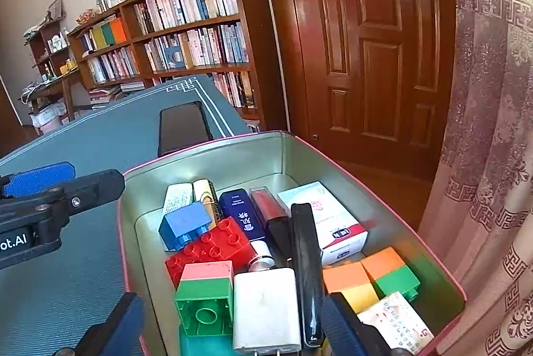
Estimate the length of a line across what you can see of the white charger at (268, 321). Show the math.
Physical span ≈ 3.6 cm
Opposite edges: (233, 325), (299, 319)
Span in pixels = √((299 − 233)² + (325 − 319)²) = 66 px
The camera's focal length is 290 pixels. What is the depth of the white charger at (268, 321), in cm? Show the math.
Depth = focal length × physical span ÷ span in pixels = 290 × 3.6 ÷ 66 = 15.8 cm
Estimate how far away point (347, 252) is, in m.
0.220
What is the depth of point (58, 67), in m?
2.117
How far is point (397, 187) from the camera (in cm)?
124.7
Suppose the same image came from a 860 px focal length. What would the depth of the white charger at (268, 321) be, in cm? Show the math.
Depth = focal length × physical span ÷ span in pixels = 860 × 3.6 ÷ 66 = 46.9 cm
